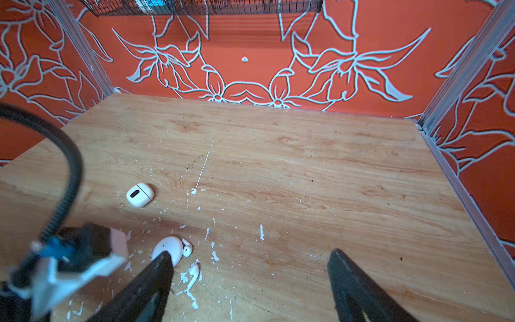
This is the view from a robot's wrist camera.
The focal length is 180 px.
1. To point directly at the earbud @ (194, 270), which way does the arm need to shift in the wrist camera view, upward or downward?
Down.
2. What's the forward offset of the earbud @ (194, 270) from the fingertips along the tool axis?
4.9 in.
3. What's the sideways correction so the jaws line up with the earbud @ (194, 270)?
Left 3.6 in.
